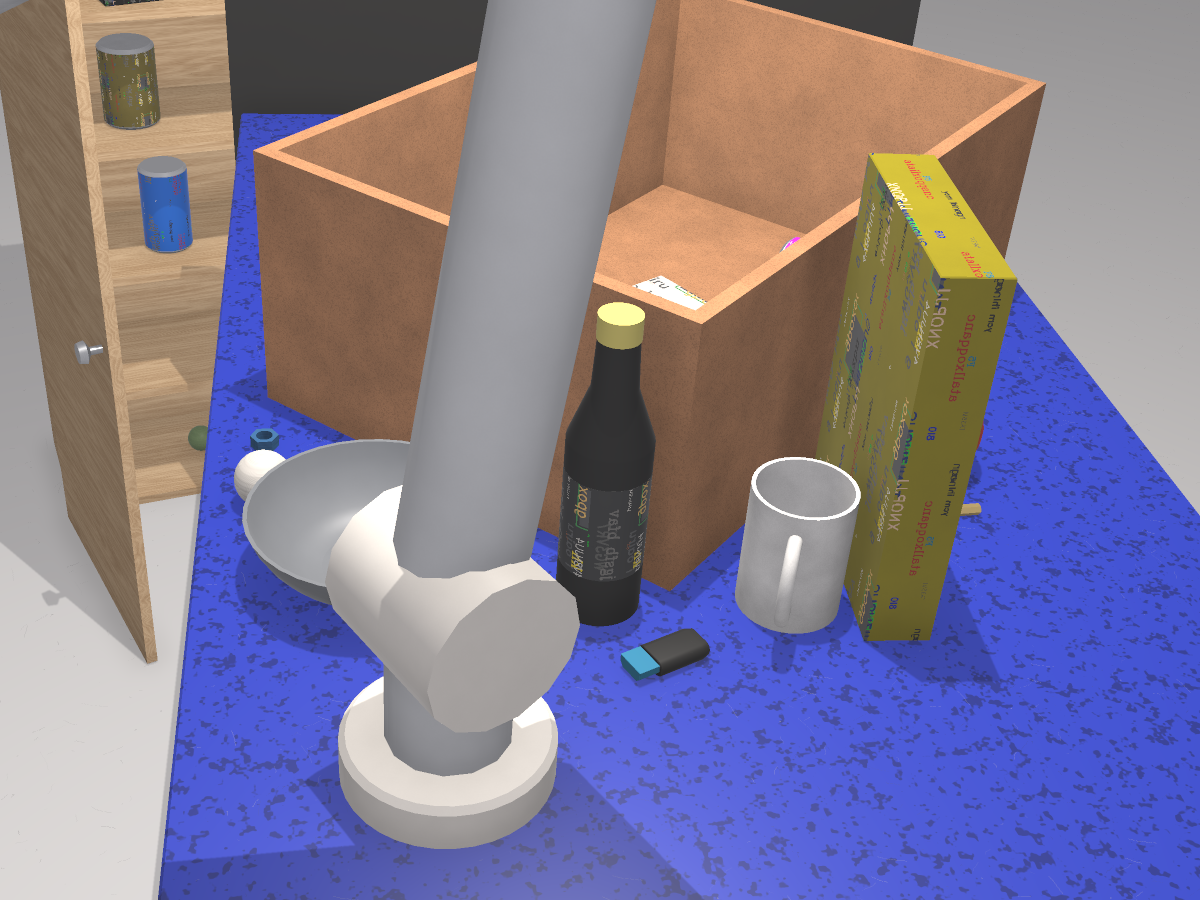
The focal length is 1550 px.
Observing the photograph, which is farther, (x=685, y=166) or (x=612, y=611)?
(x=685, y=166)

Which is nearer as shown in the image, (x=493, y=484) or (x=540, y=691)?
(x=493, y=484)

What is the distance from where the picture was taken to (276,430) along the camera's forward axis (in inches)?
49.45

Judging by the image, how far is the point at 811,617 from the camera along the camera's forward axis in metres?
1.083

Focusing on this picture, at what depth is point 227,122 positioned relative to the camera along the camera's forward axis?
6.978 feet

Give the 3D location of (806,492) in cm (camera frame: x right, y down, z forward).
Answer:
(14.7, 3.0, 110.8)

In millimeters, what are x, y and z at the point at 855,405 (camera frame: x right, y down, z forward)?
(182, -32, 1110)

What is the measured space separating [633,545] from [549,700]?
119mm

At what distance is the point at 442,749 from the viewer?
894 millimetres

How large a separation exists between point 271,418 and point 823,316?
0.454m

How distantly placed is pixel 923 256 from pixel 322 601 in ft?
1.487

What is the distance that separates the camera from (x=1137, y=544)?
3.956ft

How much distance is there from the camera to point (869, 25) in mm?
1848

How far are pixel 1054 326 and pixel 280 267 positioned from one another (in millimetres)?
2113

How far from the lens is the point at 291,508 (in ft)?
3.704

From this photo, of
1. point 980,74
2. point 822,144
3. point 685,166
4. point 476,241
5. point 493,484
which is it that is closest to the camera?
point 476,241

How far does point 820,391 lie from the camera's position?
48.22 inches

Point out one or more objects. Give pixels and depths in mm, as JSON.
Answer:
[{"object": "box", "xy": [911, 385], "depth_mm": 983}, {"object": "bottle", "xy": [608, 477], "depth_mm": 1011}]
